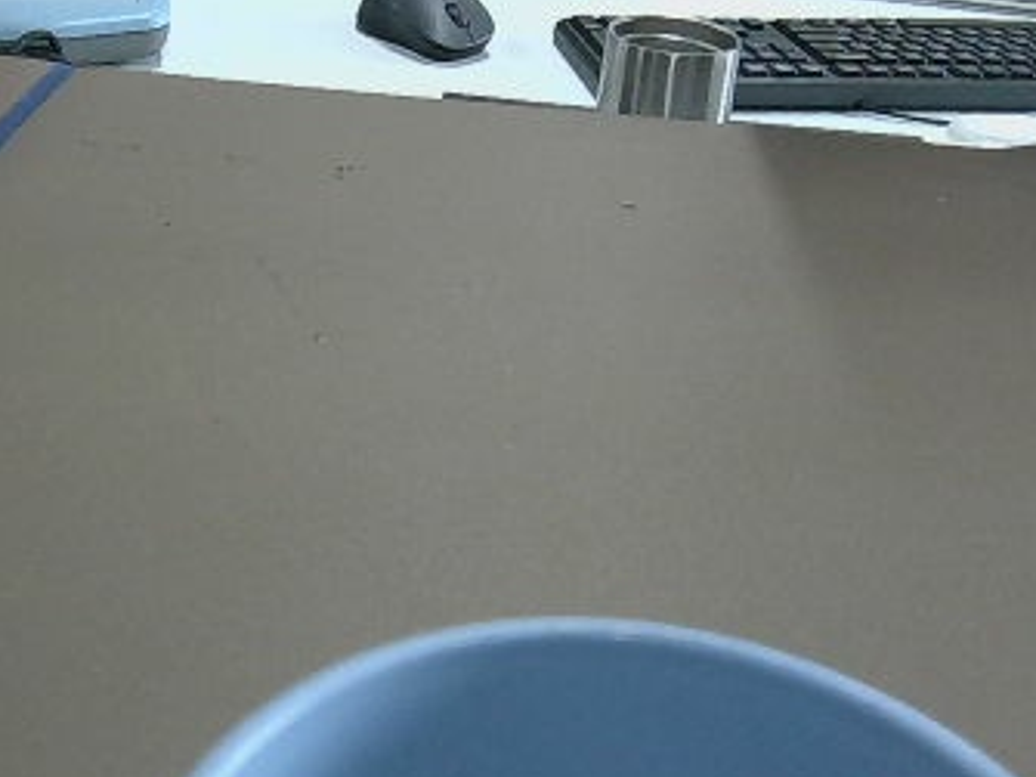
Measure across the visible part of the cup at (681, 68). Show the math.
Physical span ≈ 5.4 cm
Opposite edges: (604, 61), (733, 73)
Span in pixels = √((733 − 604)² + (73 − 61)²) = 130 px
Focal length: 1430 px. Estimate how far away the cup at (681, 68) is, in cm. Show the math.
Depth = focal length × physical span / span in pixels = 1430 × 5.4 / 130 = 59.4 cm
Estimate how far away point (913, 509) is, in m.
0.348
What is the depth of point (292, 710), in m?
0.181
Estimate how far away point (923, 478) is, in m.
0.361
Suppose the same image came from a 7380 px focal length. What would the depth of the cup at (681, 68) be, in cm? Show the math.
Depth = focal length × physical span / span in pixels = 7380 × 5.4 / 130 = 306.6 cm
